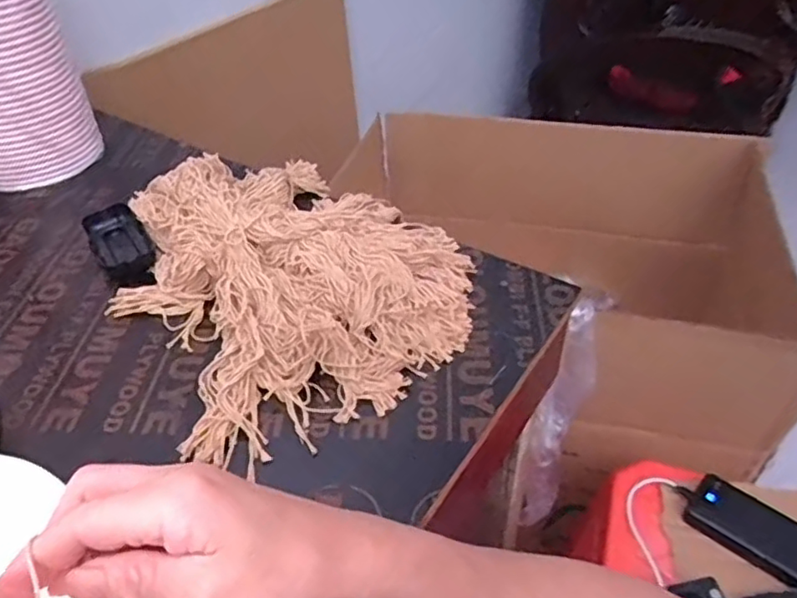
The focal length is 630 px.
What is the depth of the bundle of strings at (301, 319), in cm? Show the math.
Opposite edges: (107, 306), (473, 306)
True size ≈ 35.0 cm
Size in the image = 473 − 107 = 366 px
Depth = focal length × true size ÷ size in the image = 630 × 35.0 ÷ 366 = 60.2 cm
